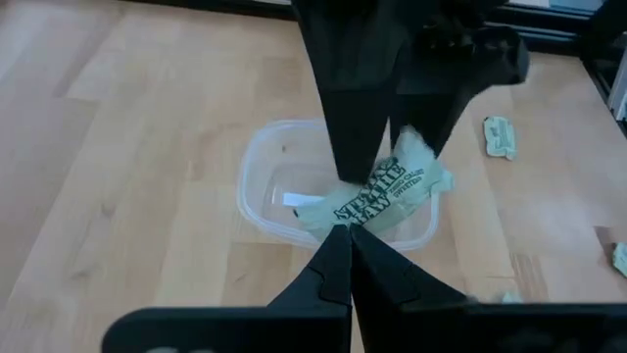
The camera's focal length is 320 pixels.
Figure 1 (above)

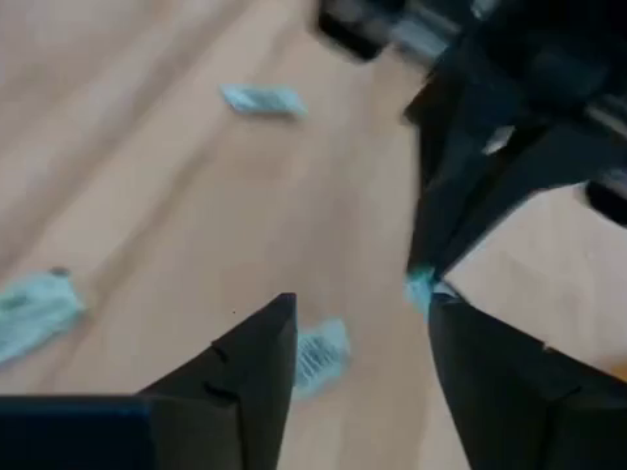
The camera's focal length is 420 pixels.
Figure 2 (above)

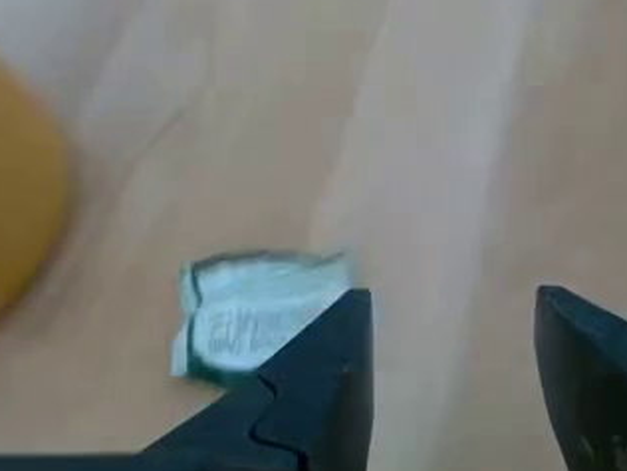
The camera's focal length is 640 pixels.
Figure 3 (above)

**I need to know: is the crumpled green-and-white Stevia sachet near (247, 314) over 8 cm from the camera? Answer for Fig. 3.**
Yes

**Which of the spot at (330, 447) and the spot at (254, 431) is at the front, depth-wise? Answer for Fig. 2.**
Closer: the spot at (254, 431)

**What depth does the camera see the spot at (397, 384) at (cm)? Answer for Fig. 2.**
Approximately 24.6 cm.

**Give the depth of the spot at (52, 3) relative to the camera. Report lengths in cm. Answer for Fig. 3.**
Around 25.4 cm.

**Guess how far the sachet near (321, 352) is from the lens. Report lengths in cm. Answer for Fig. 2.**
It's about 23.7 cm away.

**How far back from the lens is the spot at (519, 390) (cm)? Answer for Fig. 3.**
14.4 cm.

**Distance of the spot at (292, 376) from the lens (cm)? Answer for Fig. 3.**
7.5 cm from the camera.

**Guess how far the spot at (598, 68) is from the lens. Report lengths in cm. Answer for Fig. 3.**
It's roughly 17.6 cm from the lens.

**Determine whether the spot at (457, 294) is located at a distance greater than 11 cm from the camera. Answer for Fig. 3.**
Yes

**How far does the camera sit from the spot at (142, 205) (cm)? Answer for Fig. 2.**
About 24.7 cm.

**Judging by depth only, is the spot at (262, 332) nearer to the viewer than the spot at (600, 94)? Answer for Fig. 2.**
Yes

